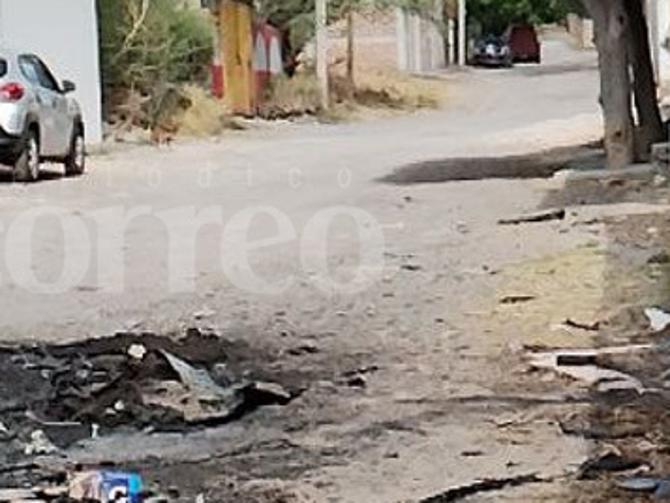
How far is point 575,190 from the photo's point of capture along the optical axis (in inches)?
693

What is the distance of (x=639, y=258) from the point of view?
38.5 feet

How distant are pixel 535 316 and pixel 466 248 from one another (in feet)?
10.8

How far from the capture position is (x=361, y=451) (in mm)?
6568

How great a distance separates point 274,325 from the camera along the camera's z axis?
371 inches

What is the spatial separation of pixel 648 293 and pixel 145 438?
4.01m

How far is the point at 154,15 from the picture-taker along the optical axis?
38995 mm

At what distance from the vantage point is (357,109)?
48025 mm

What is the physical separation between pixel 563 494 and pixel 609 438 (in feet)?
2.75

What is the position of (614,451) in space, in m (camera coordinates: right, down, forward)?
(0.89, 0.64, 6.38)

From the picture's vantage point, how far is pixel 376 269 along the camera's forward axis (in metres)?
11.8

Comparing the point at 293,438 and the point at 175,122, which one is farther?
the point at 175,122

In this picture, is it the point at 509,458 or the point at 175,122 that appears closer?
the point at 509,458

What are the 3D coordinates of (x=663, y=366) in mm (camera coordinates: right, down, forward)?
(1327, 468, 8092)

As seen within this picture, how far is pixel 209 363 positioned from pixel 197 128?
29.5 meters

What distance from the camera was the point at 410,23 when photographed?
6711cm

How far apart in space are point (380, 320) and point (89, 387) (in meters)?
2.47

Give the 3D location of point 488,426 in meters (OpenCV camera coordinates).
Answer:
(0.54, 0.62, 6.94)

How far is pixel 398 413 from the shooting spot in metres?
7.25

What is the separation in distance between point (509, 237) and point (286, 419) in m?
6.60
